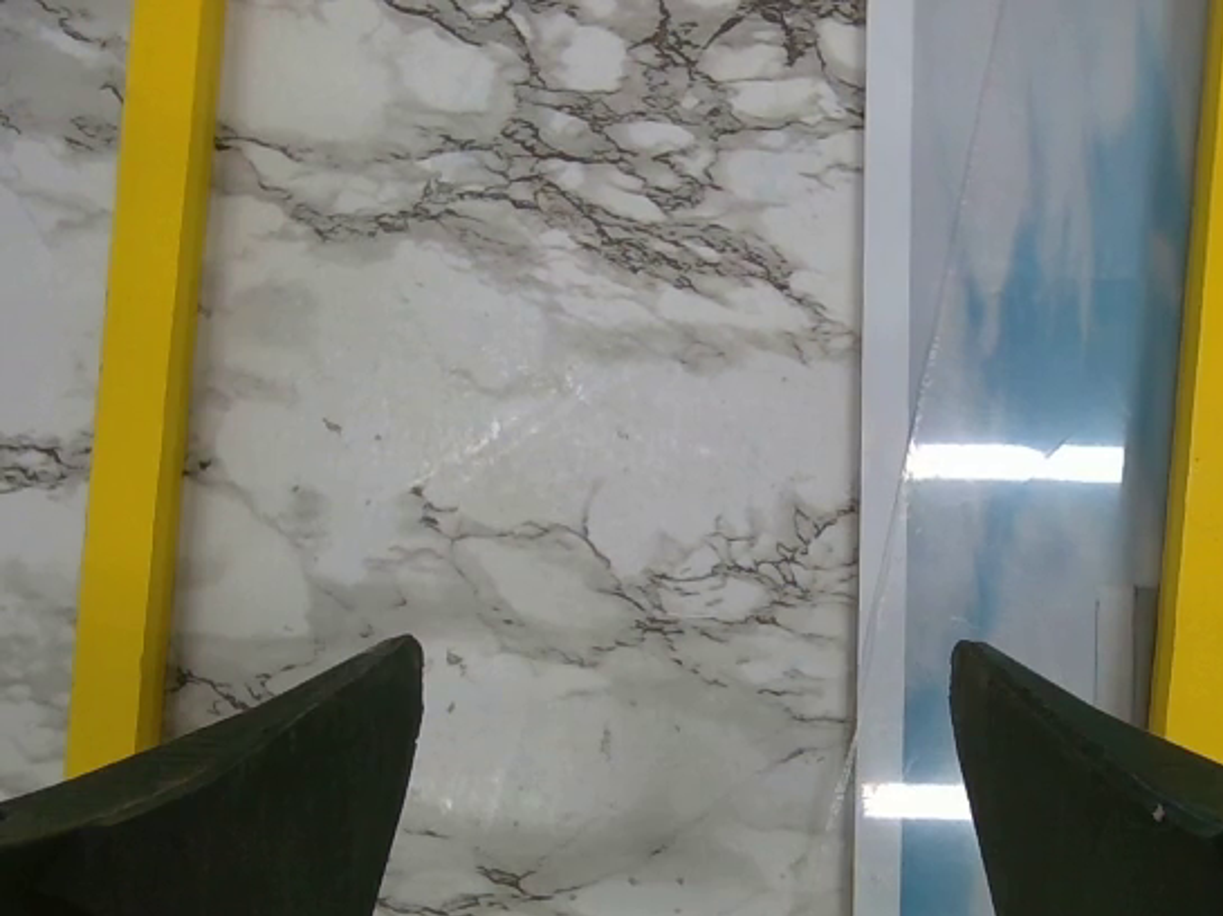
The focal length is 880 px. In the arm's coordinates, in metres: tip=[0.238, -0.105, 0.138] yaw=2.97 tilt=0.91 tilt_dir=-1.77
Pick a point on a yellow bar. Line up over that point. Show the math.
Yellow bar: at (176, 34)
Going straight down, the gripper lands at: (688, 624)
Error right in the picture ≈ -0.149 m
Error up in the picture ≈ 0.173 m
Picture right, in the arm's axes = (cos(yaw), sin(yaw)) = (cos(2.97), sin(2.97)) = (-0.985, 0.171)
Picture up, in the arm's axes = (-sin(yaw), cos(yaw)) = (-0.171, -0.985)
Move = error right × picture right + error up × picture up = -0.149 × (-0.985, 0.171) + 0.173 × (-0.171, -0.985) = (0.117, -0.196) m
New position = tip + move = (0.238, -0.105) + (0.117, -0.196) = (0.355, -0.301) m
Distance to move = √(0.117² + (-0.196)²) = 0.228 m
Lined up before the move (within 0.02 m)? 0.228 ≥ 0.02, so no
